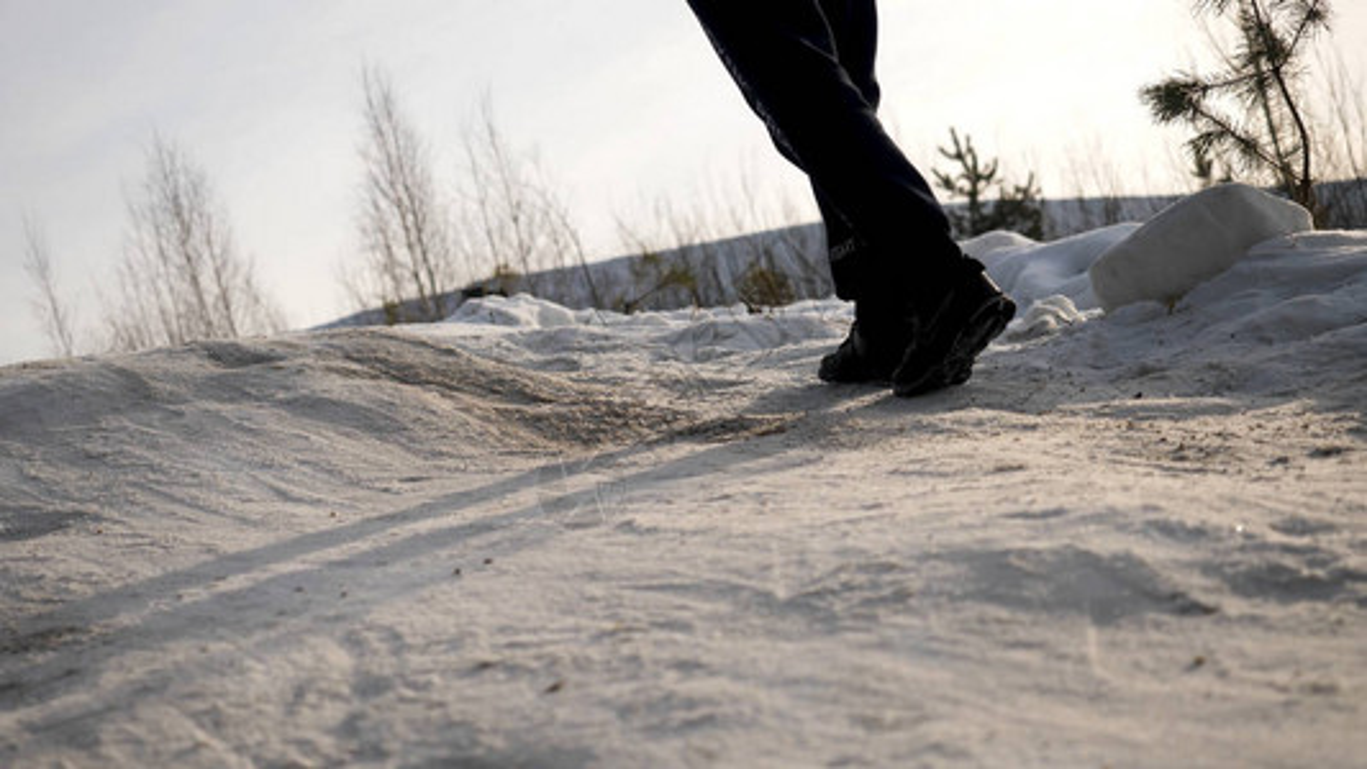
* **depth to the snow mound seen at (1191, 244) (feet):** 12
* **spatial distance the snow mound seen at (1191, 244) to the black boot seen at (952, 331) (feet):** 3
